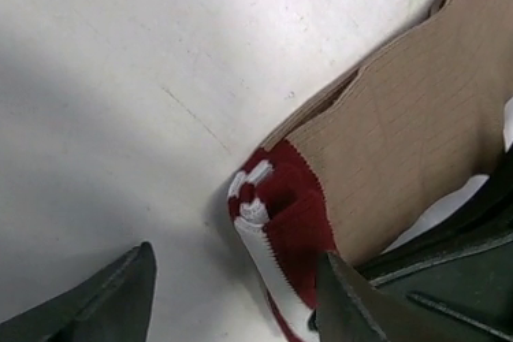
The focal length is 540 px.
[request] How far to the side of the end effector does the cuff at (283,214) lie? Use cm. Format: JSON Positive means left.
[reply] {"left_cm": -1.4}
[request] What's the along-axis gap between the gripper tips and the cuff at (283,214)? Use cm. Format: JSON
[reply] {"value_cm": 1.1}
